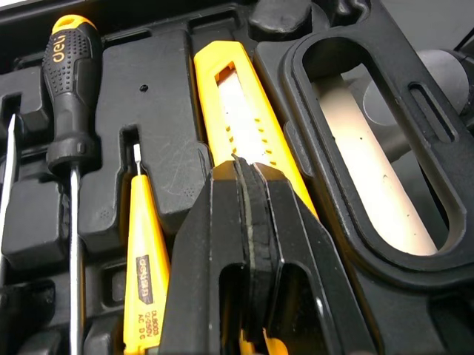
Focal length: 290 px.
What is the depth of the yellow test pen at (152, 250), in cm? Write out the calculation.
Physical span ~ 1.3 cm
Opposite edges: (127, 249), (167, 251)
Apparent span = sqrt((167 - 127)**2 + (251 - 249)**2) = 40 px
Depth = focal length * physical span / apparent span = 290 * 1.3 / 40 = 9.4 cm
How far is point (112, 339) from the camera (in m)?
0.087
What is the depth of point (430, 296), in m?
0.084
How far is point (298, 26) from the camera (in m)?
0.130
